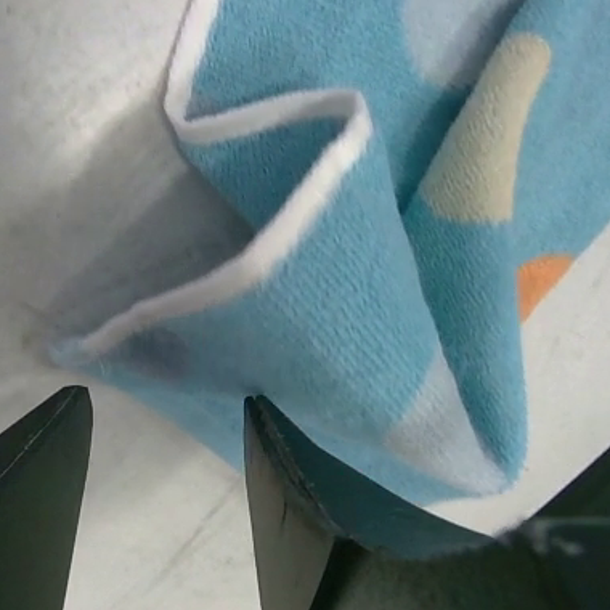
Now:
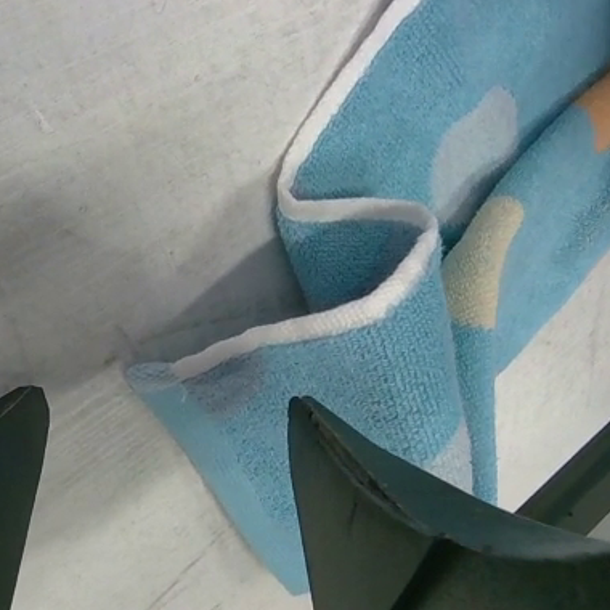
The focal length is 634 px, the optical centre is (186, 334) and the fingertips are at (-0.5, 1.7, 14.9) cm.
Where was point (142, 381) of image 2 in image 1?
[65, 357]
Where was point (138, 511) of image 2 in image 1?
[130, 470]
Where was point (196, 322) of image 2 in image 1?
[120, 279]
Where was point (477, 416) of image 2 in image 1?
[493, 334]
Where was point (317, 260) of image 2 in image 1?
[239, 185]
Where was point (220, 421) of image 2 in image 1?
[173, 384]
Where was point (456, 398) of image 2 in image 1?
[428, 329]
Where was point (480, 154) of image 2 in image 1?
out of view
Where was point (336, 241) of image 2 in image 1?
[259, 157]
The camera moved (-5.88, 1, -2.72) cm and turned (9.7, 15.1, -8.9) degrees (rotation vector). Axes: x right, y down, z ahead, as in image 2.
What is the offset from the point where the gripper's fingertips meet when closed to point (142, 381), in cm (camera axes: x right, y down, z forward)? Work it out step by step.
In image 1: (65, 357)
Lens distortion: small
Corrected for the turn = (65, 357) rotated by (-9.7, -15.1, 8.9) degrees = (-137, 438)
Shift in x = -137 − 142 = -279 px
Pixels from centre = -137 − 186 = -323 px
Depth = (focal length × move right − pixels from centre × move ahead) / shift = (634 × (-5.88) − (-323) × (-2.72)) / (-279) = (-3727.92 − 878.56) / (-279) = -4606.48 / (-279) = 16.5 cm
Right of the camera = (x − centre x) × depth / focal length = (142 − 186) × 16.5 / 634 = -1.1 cm
Down from the camera = (y − centre y) × depth / focal length = (381 − 334) × 16.5 / 634 = 1.2 cm
From the fingertips = (right, down, depth) − fingertips = (-1.1, 1.2, 16.5) − (-0.5, 1.7, 14.9) = (-0.6, -0.5, 1.6) cm
Between the fingers? maybe
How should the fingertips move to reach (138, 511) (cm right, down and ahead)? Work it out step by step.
In image 1: (130, 470)
Lens distortion: small
Corrected for the turn = (130, 470) rotated by (-9.7, -15.1, 8.9) degrees = (-87, 576)
Shift in x = -87 − 138 = -225 px
Pixels from centre = -87 − 186 = -273 px
Depth = (focal length × move right − pixels from centre × move ahead) / shift = (634 × (-5.88) − (-273) × (-2.72)) / (-225) = (-3727.92 − 742.56) / (-225) = -4470.48 / (-225) = 19.9 cm
Right of the camera = (x − centre x) × depth / focal length = (138 − 186) × 19.9 / 634 = -1.5 cm
Down from the camera = (y − centre y) × depth / focal length = (511 − 334) × 19.9 / 634 = 5.6 cm
From the fingertips = (right, down, depth) − fingertips = (-1.5, 5.6, 19.9) − (-0.5, 1.7, 14.9) = (-1.0, 3.9, 5.0) cm
Between the fingers? no
